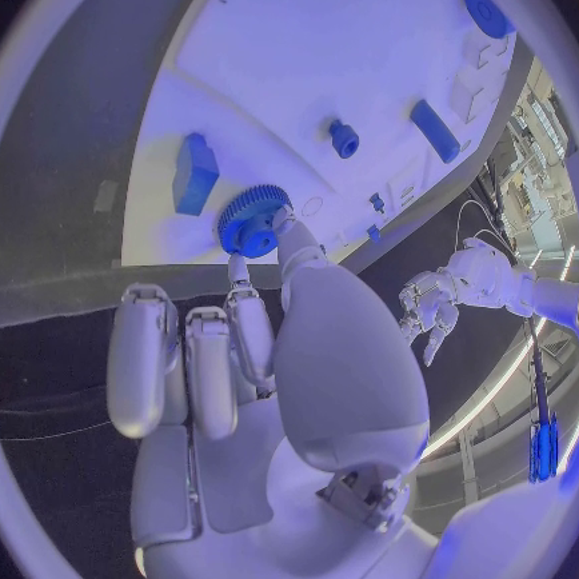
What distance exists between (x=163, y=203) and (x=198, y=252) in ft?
0.189

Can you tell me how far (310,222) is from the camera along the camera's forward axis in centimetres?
18.9

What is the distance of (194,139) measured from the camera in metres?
0.063

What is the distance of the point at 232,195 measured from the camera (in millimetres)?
109

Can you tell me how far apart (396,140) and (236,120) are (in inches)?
4.82

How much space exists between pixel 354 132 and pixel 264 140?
48 millimetres

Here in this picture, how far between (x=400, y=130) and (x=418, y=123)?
1.6 centimetres

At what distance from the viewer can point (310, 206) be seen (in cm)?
16.3

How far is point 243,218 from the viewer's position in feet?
0.384

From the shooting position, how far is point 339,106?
0.072 meters

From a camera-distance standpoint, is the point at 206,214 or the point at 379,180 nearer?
the point at 206,214

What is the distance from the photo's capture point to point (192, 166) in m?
0.056

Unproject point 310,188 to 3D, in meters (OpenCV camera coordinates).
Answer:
(0.018, -0.068, 0.142)

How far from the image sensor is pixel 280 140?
9.1 centimetres

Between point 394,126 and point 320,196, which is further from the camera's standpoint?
point 320,196

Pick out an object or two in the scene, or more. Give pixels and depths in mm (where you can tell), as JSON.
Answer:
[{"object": "board", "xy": [306, 64]}, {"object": "blue block", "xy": [195, 171], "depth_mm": 57}, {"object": "small blue peg", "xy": [344, 136], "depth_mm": 76}]

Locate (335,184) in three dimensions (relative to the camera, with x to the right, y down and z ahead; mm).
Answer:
(37, -67, 133)

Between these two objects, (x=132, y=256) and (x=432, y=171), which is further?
(x=432, y=171)
